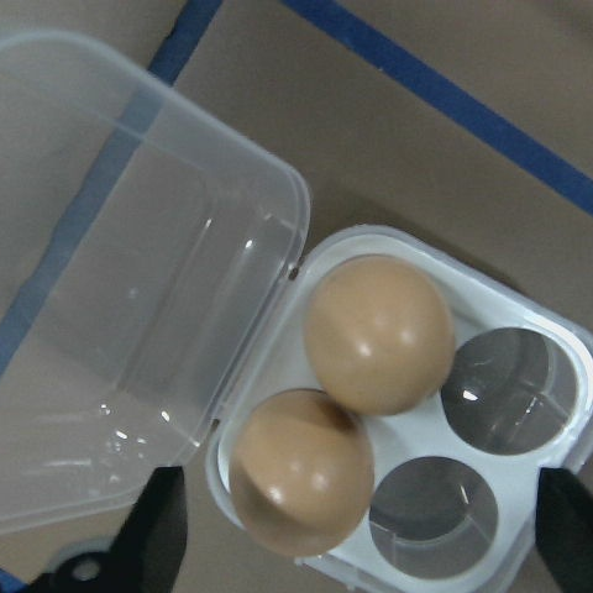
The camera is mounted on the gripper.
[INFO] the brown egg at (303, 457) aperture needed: 41 millimeters.
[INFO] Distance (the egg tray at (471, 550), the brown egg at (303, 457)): 78 millimeters.
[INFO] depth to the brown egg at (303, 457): 155 millimeters.
